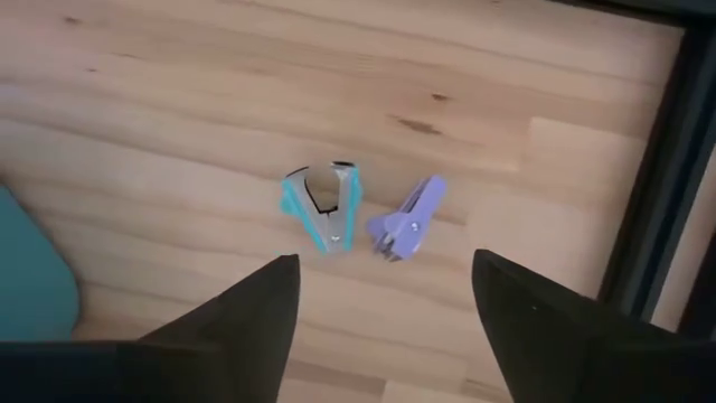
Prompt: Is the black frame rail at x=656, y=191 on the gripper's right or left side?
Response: With the gripper as reference, the black frame rail at x=656, y=191 sits to the right.

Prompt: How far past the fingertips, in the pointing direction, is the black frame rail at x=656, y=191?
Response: The approach-axis offset between the TCP and the black frame rail at x=656, y=191 is 9.8 centimeters.

